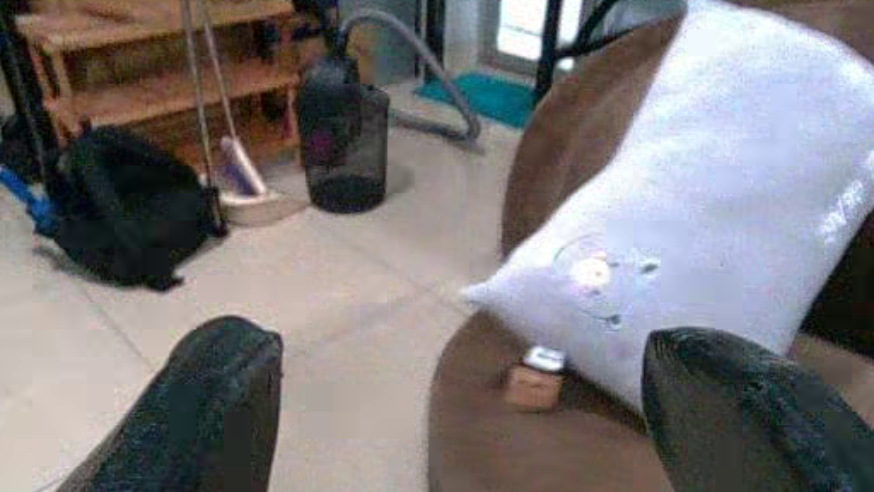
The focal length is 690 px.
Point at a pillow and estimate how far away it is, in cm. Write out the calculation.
Location: (765, 140)
Edges: (584, 375), (839, 42)
Size in the image = sqrt((839 - 584)**2 + (375 - 42)**2) = 419 px
Physical size ~ 39.3 cm
Depth = focal length * physical size / size in the image = 690 * 39.3 / 419 = 64.7 cm
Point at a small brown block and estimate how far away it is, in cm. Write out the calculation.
Location: (535, 388)
Edges: (507, 384), (559, 396)
Size in the image = sqrt((559 - 507)**2 + (396 - 384)**2) = 53 px
Physical size ~ 4.7 cm
Depth = focal length * physical size / size in the image = 690 * 4.7 / 53 = 61.2 cm
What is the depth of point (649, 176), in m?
0.606
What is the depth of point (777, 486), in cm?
7.0
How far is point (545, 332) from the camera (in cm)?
60.1
